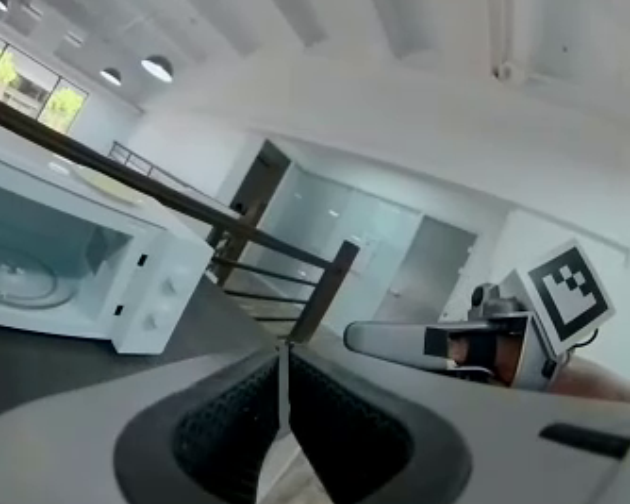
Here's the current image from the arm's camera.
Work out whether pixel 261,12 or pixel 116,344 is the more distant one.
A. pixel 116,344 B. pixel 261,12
B
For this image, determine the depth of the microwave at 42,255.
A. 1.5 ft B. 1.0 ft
A
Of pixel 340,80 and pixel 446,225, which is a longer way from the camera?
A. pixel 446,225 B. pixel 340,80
A
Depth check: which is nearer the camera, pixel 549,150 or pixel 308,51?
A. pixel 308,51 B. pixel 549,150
B
